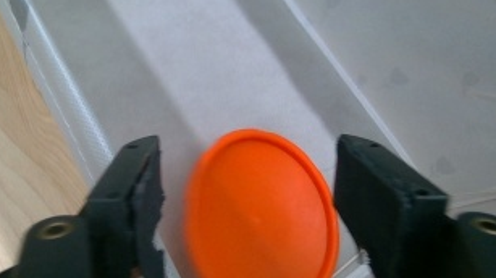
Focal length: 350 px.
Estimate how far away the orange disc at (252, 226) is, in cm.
30.5
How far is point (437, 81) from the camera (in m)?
0.302
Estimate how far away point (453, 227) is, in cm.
6.6
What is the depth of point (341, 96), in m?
0.371
